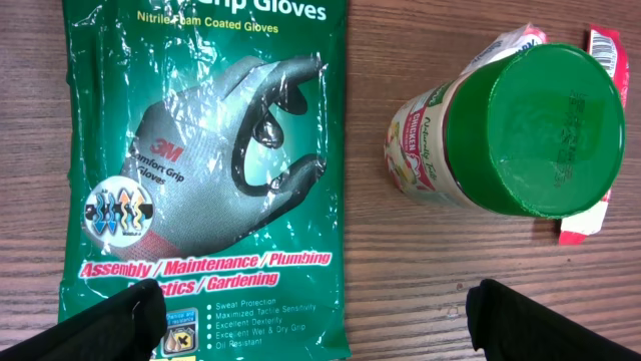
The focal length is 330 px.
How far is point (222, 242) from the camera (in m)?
0.157
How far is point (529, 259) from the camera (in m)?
0.220
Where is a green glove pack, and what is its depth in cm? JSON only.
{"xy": [205, 79], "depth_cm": 15.5}
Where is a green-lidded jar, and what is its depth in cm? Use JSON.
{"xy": [506, 141], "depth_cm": 11.6}
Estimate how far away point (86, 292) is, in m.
0.144
